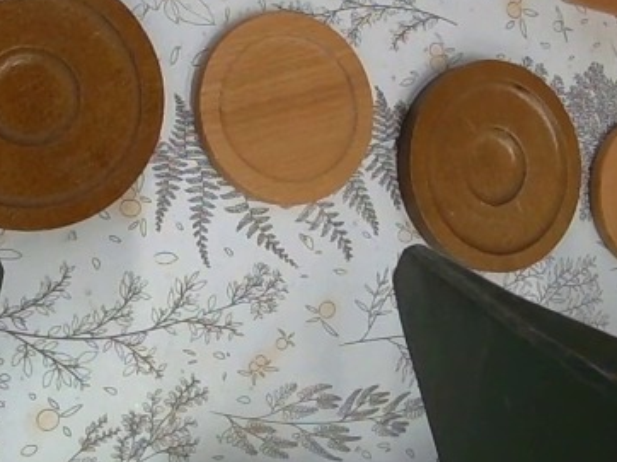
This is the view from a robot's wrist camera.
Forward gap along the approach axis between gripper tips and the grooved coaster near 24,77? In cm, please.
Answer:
12.1
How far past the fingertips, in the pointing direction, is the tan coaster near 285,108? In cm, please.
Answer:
13.8
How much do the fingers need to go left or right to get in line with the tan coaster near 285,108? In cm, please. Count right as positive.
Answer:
+3.8
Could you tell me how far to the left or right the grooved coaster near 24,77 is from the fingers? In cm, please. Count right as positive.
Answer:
-7.2
